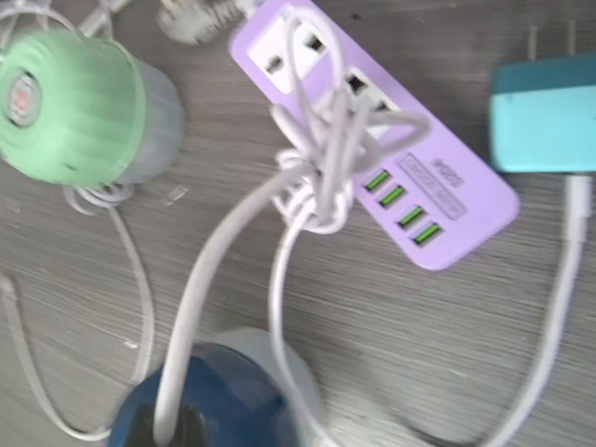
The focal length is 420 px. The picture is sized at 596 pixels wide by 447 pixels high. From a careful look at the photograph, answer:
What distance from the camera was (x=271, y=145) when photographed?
0.274 meters

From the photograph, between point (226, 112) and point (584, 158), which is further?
point (226, 112)

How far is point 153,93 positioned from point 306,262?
0.453 feet

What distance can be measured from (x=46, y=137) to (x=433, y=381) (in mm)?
237

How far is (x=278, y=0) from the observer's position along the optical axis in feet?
0.767

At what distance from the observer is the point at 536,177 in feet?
0.782

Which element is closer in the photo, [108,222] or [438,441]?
[438,441]

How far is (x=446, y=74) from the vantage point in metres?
0.243

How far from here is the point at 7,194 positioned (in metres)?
0.358

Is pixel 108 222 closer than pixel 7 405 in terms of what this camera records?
Yes

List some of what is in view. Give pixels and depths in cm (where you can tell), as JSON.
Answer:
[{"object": "white cable", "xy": [197, 275]}, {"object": "mint grinder", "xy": [75, 107], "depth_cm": 18.9}]

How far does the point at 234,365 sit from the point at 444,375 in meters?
0.111

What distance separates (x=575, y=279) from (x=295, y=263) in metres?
0.129

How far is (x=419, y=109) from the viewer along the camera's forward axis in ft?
0.717

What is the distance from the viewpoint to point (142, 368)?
315mm

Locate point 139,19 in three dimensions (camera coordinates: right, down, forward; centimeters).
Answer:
(-12.2, -15.0, 29.9)

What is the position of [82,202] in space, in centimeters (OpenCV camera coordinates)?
(-18.5, -1.6, 32.8)

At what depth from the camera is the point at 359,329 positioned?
0.266 meters
